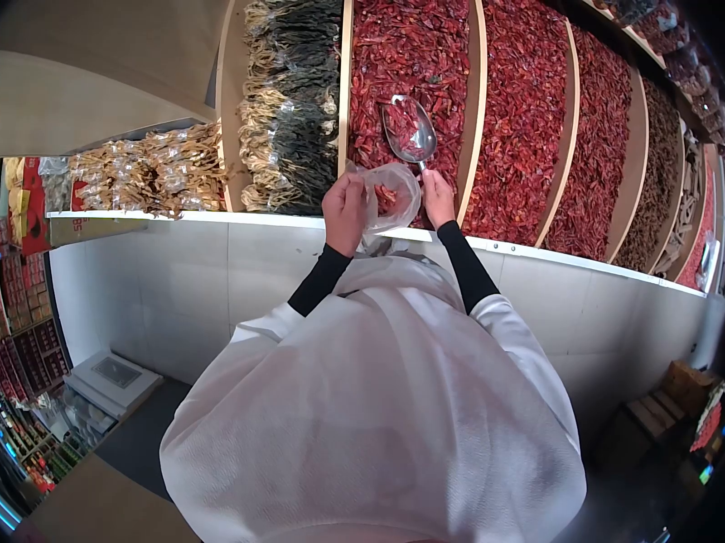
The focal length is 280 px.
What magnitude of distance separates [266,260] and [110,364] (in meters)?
2.125

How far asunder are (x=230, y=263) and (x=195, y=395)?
1476 millimetres

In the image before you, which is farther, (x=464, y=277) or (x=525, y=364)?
(x=464, y=277)

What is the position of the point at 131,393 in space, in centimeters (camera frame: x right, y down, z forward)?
(-188.0, 102.9, 154.0)

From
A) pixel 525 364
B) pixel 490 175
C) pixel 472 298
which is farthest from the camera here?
pixel 490 175

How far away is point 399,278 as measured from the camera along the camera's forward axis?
53.3 cm

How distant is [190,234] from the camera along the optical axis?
1.501 meters

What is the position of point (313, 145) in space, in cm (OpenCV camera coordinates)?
(-10.6, -28.2, 57.0)

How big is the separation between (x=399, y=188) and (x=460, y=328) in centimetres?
29.1

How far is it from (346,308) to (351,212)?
129 millimetres

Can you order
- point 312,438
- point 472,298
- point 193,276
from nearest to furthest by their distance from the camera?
point 312,438 < point 472,298 < point 193,276

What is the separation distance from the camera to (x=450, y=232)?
0.510 m

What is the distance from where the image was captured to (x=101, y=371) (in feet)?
5.433

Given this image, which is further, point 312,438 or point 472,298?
point 472,298

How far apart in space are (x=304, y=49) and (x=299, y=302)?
52.0cm

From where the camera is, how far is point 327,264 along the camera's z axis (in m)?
0.409

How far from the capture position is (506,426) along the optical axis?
0.694 feet

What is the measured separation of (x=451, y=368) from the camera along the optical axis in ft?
0.936

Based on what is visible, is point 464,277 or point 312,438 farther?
point 464,277

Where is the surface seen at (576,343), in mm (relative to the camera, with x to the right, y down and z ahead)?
(1793, 590, 1754)

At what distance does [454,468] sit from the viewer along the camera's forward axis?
6.34 inches

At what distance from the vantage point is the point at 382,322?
341 millimetres

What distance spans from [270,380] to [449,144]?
0.569 metres
